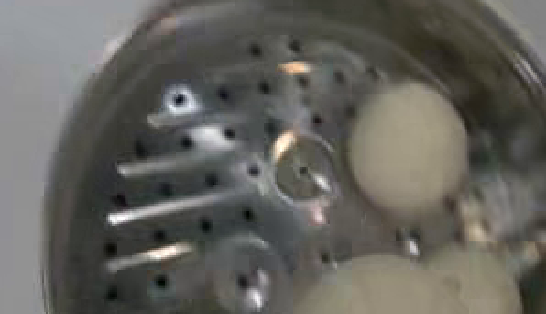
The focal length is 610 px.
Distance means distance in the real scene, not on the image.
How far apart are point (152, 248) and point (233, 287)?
46 millimetres

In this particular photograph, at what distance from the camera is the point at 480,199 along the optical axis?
14.81 inches

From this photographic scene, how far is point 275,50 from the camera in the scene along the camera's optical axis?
1.176ft

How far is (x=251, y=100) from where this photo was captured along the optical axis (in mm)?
351

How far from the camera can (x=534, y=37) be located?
0.625 meters

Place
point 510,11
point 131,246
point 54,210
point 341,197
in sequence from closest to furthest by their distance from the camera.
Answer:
point 54,210, point 131,246, point 341,197, point 510,11

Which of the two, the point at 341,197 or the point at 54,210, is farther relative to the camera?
the point at 341,197

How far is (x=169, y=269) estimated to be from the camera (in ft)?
1.049

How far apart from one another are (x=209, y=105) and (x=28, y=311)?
0.214 m

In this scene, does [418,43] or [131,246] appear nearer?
[131,246]

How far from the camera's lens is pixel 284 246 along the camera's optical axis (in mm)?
338

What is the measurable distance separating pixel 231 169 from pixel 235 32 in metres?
0.073

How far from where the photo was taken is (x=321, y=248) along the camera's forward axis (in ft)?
1.124

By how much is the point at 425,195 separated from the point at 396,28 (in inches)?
3.87

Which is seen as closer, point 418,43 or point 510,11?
point 418,43

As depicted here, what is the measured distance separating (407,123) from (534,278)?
132mm

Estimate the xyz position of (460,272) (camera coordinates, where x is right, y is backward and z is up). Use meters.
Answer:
(0.111, -0.342, -0.068)

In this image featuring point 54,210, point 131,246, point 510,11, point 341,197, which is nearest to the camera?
point 54,210

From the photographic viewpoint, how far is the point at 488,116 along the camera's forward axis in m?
0.365

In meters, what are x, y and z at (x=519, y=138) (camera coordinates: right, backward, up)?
(0.150, -0.356, 0.012)

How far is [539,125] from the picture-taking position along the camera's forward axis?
344 millimetres

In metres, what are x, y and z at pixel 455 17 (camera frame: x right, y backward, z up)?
(0.100, -0.331, 0.076)

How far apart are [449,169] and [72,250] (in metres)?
0.199
